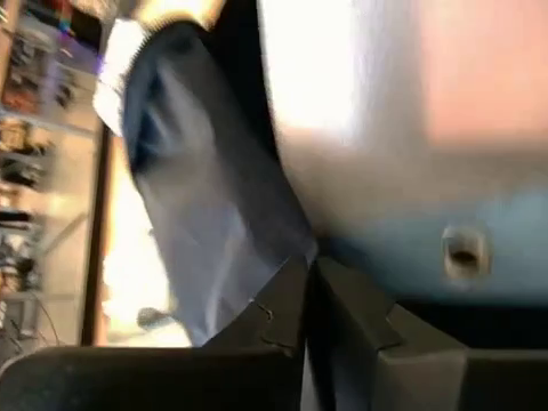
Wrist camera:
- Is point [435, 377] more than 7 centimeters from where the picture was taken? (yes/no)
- No.
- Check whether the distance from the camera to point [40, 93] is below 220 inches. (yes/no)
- Yes.
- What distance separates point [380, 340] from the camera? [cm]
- Roughly 6.0 centimeters.
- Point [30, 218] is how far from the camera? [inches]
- Roughly 161.3 inches.
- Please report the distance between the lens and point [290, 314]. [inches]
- Roughly 2.7 inches.
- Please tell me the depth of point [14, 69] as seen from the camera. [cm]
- Roughly 314.7 centimeters.
